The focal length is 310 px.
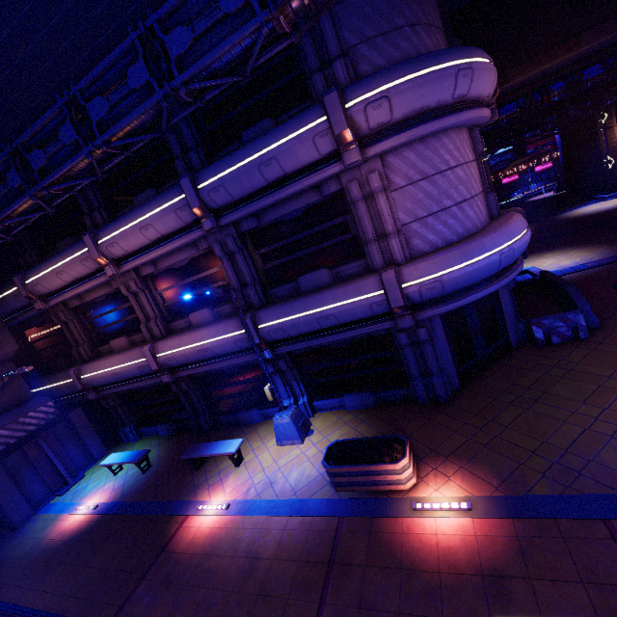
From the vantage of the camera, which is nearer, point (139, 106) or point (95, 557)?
point (139, 106)

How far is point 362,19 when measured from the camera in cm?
775

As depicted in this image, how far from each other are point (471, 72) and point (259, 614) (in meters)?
12.9

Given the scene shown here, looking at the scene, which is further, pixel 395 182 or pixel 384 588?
pixel 395 182

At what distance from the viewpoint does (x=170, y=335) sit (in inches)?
511

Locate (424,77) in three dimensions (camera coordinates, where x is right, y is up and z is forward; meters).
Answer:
(2.72, 5.41, 7.23)

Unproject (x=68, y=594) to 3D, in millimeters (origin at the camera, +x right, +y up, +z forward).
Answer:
(-6358, -7586, 8188)

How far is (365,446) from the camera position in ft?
26.3

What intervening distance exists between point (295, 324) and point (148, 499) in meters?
8.10

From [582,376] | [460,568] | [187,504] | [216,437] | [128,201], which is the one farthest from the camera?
[216,437]

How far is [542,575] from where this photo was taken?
16.5 feet

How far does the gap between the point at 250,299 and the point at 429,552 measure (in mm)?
8382

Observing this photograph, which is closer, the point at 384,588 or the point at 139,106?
the point at 384,588

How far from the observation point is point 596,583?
4.69 metres

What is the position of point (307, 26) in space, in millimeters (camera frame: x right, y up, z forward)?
(-28, 5431, 5941)

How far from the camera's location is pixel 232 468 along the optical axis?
1072 centimetres

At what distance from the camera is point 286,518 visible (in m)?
7.91

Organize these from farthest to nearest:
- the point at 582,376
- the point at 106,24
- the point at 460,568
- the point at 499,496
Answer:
the point at 582,376 > the point at 106,24 > the point at 499,496 > the point at 460,568

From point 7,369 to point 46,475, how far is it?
4.99 metres

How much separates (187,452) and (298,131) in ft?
36.9

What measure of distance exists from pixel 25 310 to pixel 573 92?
28.4 meters

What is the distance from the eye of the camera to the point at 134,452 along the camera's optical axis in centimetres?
1295

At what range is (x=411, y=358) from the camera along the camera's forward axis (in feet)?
32.5
